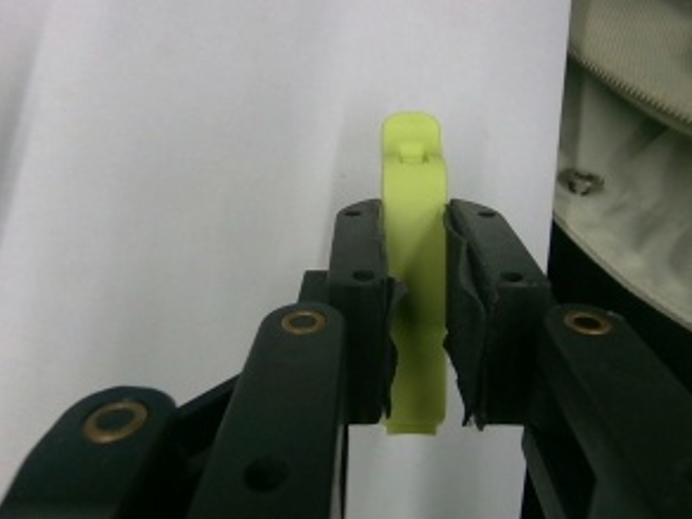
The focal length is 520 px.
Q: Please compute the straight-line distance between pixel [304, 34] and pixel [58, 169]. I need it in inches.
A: 3.1 inches.
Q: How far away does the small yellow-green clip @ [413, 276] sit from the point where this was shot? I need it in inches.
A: 3.8 inches.
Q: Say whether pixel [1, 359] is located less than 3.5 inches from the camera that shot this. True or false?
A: False.
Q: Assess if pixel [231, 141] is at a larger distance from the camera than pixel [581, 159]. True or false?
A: False.
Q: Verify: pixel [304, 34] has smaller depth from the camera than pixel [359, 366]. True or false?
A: False.
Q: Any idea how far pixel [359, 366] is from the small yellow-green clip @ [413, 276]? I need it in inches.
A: 0.9 inches.
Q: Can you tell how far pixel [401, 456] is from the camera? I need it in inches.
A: 5.3 inches.
